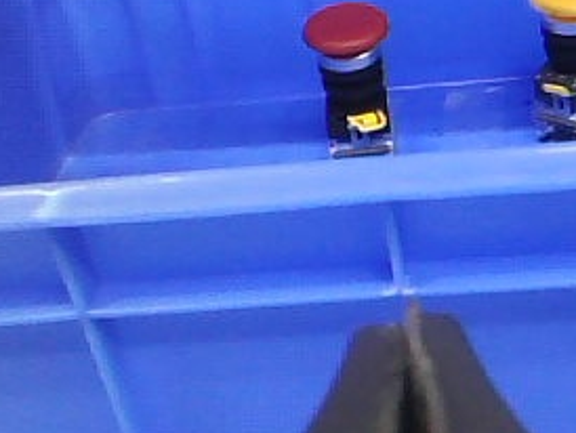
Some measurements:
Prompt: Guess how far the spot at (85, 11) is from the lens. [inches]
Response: 21.2 inches

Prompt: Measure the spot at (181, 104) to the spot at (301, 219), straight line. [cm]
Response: 36.6 centimetres

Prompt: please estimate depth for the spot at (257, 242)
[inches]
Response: 8.5 inches

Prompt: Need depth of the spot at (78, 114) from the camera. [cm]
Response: 56.0 centimetres

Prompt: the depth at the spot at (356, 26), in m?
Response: 0.450 metres

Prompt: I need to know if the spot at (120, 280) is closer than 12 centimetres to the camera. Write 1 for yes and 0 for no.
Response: 0

